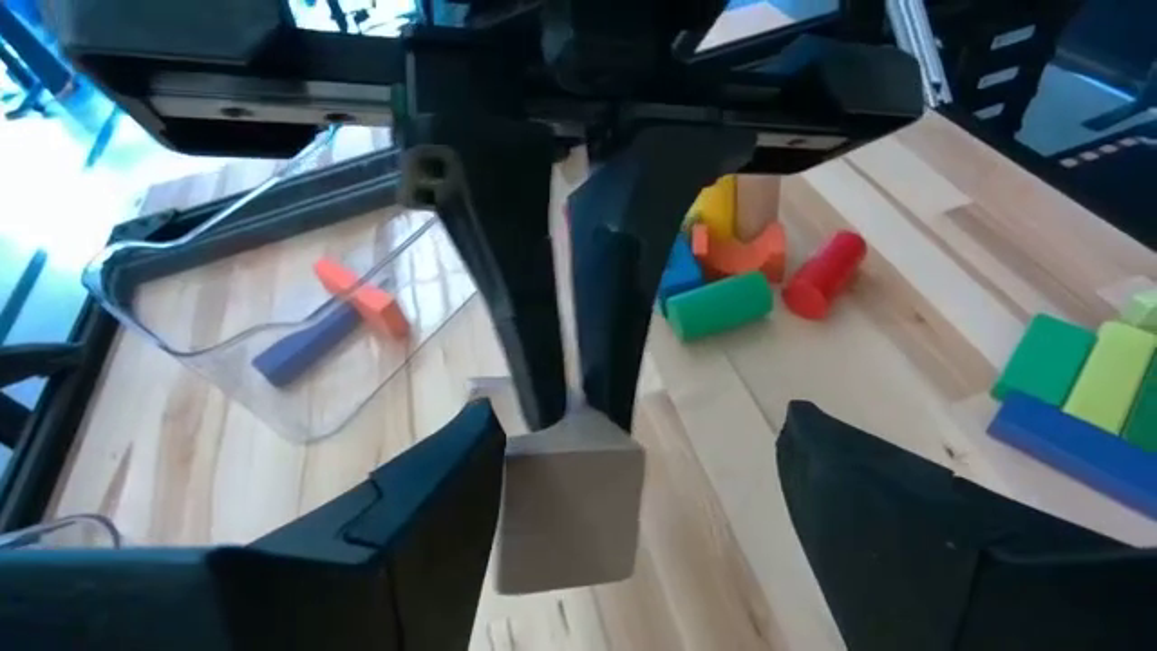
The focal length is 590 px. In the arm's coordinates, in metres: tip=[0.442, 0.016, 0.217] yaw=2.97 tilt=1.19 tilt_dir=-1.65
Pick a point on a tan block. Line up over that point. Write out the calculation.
Tan block: pixel (570, 516)
Where the gripper would land: (647, 465)
Gap right in the image: about -0.016 m
Gap up in the image: about -0.008 m
Image right, in the arm's axes = (cos(yaw), sin(yaw)) = (cos(2.97), sin(2.97)) = (-0.985, 0.171)
Image up, in the arm's axes = (-sin(yaw), cos(yaw)) = (-0.171, -0.985)
Move = gap right * image right + gap up * image up = -0.016 * (-0.985, 0.171) + (-0.008) * (-0.171, -0.985) = (0.017, 0.005) m
Target = tip + move = (0.442, 0.016) + (0.017, 0.005) = (0.459, 0.021) m
Length of the move = sqrt(0.017^2 + 0.005^2) = 0.018 m
Lined up already (within 0.02 m)? 0.018 < 0.02, so yes
